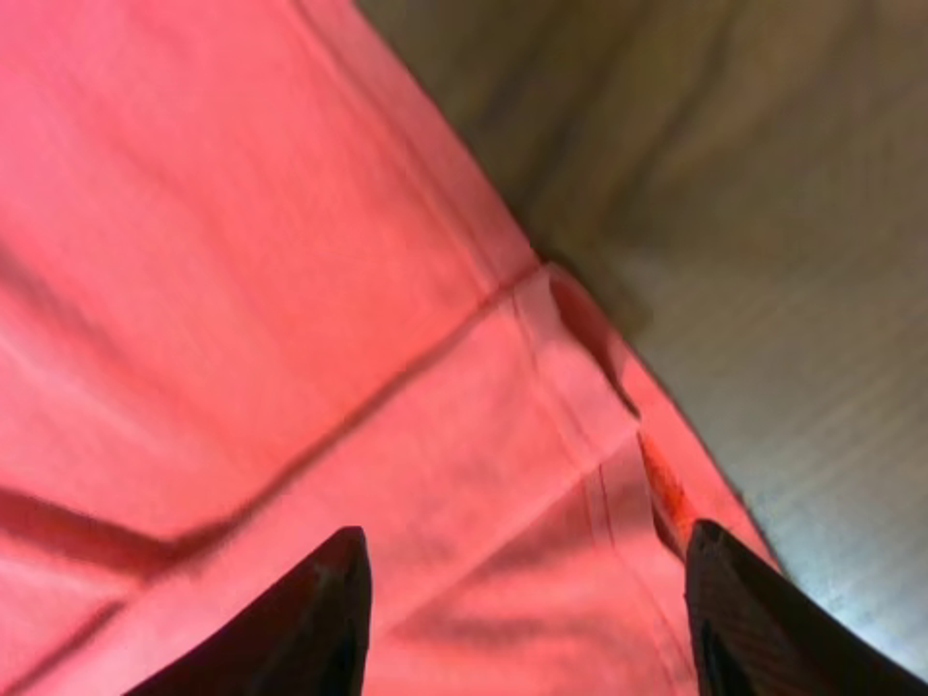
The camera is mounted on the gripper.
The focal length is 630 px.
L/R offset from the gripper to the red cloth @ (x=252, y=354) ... Left by 8.5 centimetres
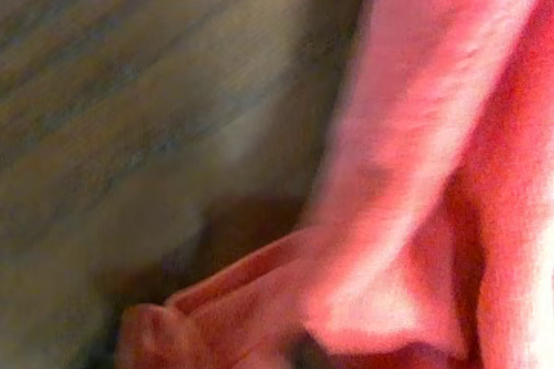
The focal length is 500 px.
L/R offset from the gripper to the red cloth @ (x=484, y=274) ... Right by 5.3 centimetres
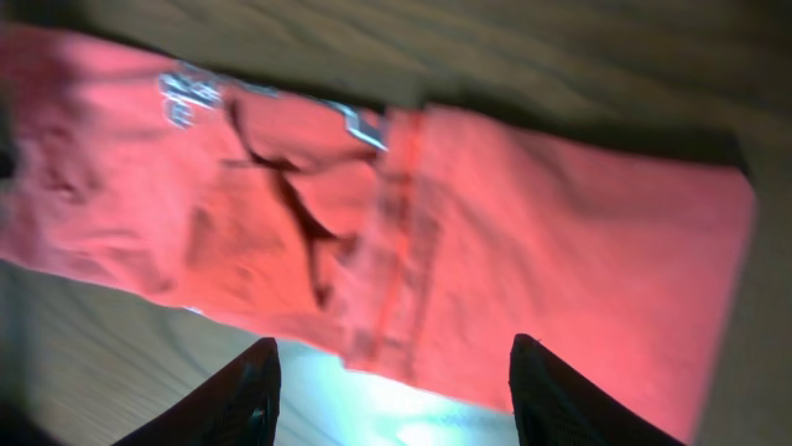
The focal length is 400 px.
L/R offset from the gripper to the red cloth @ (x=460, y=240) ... Right by 3.6 centimetres
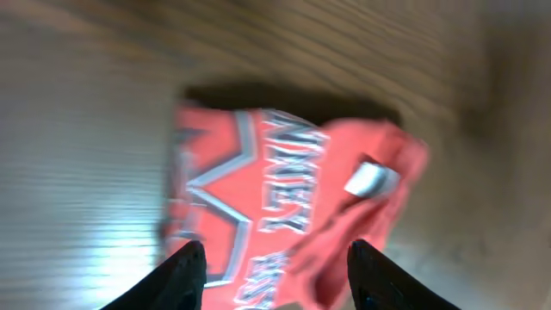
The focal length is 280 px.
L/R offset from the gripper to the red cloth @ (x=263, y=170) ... Left by 1.0 centimetres
